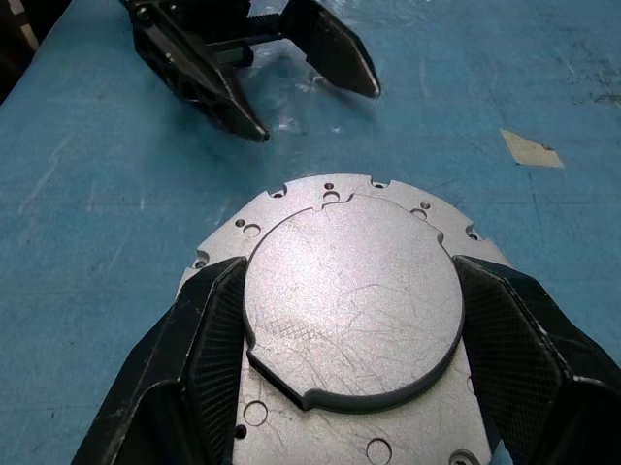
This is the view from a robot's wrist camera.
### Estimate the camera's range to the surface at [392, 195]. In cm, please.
It's 11.9 centimeters away.

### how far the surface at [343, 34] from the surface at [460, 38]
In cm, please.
Estimated: 13.3 centimeters.

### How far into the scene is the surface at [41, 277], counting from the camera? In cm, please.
14.6 centimeters.

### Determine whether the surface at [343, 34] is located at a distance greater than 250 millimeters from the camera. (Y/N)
N

